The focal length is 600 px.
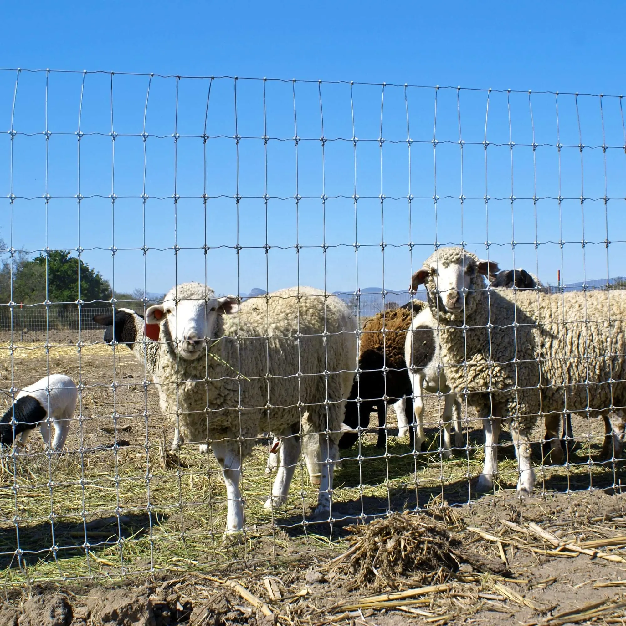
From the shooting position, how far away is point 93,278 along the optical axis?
21.7 metres

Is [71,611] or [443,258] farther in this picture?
[443,258]

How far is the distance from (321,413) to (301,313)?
37.7 inches

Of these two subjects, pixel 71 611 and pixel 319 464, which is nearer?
pixel 71 611

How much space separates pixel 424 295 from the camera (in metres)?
5.70

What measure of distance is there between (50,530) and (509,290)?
4.84 meters

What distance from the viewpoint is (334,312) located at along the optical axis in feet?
19.8

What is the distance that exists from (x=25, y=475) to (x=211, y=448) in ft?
8.15

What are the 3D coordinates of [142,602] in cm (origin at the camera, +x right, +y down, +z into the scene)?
(-91, 153, 317)

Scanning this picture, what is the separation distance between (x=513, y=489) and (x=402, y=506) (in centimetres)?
116

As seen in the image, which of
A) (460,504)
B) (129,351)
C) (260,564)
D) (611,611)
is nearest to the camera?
(611,611)

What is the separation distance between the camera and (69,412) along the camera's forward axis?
26.4 ft

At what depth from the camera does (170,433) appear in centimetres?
922

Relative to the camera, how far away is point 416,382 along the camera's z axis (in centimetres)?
766

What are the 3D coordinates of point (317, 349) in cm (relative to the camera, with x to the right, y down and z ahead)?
(4, 35, 561)

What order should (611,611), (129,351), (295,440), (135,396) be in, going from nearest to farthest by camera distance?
(611,611) < (295,440) < (135,396) < (129,351)

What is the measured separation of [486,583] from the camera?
141 inches

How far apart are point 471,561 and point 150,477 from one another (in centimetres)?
217

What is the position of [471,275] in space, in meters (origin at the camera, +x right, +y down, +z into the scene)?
(1.47, -0.35, 5.51)

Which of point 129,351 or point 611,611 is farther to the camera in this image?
point 129,351

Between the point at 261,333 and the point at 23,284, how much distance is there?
24242 mm

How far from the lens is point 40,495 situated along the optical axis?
18.6ft

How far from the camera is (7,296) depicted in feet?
90.0
